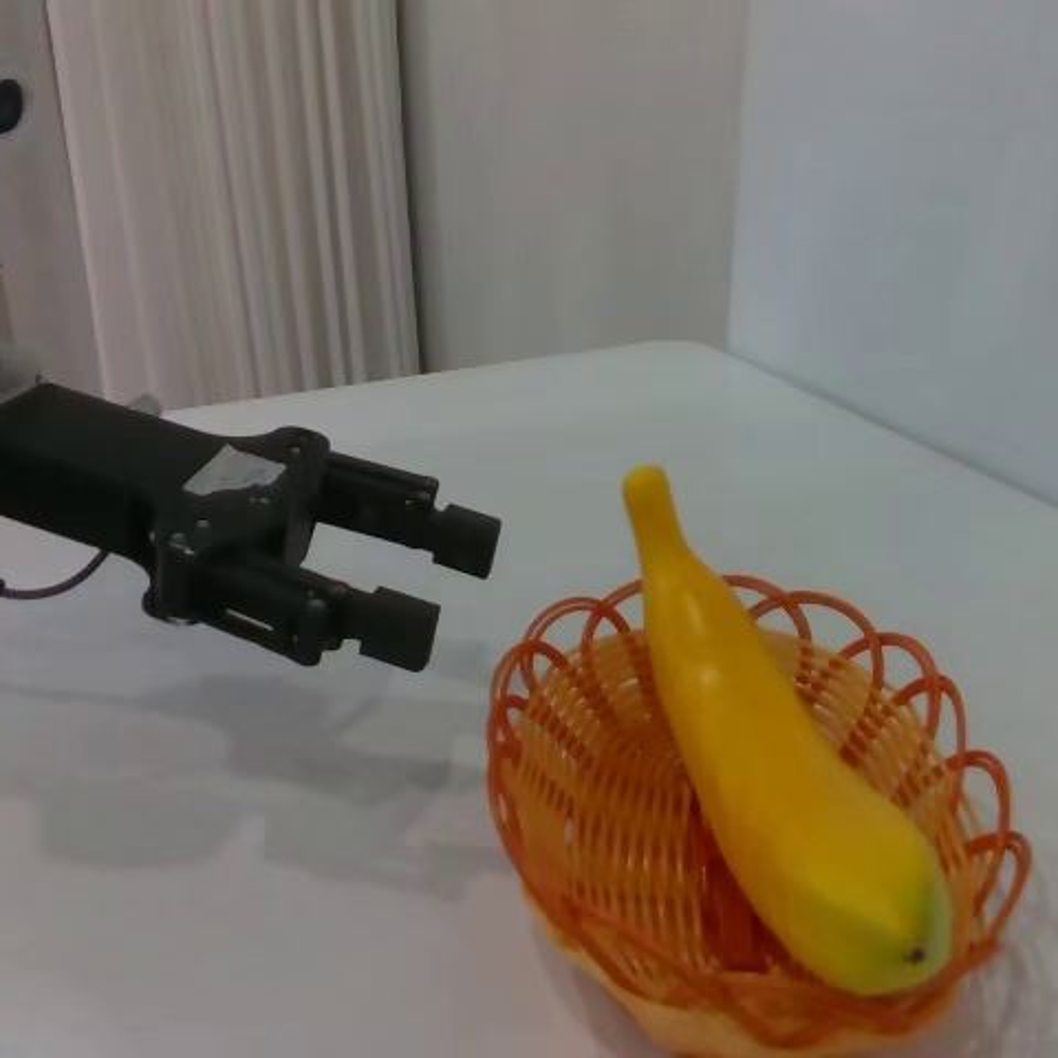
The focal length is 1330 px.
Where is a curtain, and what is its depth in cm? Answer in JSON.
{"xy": [241, 186], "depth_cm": 172.8}
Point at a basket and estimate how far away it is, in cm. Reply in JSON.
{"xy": [613, 838], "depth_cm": 35.5}
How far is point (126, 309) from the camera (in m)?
1.72
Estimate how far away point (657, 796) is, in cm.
36.8
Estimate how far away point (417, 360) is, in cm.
197.0
